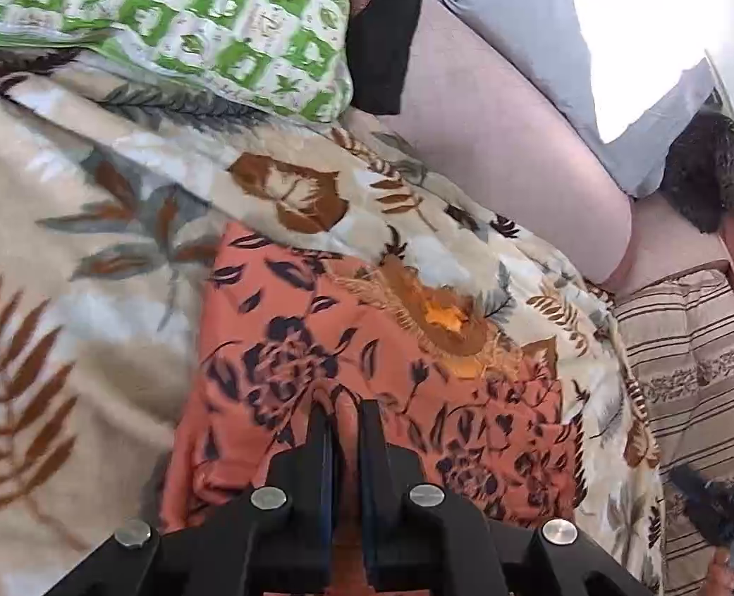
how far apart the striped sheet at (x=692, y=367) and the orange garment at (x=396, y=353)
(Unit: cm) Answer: About 79.3 centimeters, straight-line.
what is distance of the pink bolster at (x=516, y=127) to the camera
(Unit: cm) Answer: Around 58.3 centimeters.
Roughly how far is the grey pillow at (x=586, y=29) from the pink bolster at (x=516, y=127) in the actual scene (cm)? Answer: Straight line: 24.4 centimeters.
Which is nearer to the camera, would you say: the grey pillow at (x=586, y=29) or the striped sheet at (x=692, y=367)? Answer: Closer: the grey pillow
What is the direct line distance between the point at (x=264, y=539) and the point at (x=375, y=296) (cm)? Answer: Just about 31.4 centimeters.
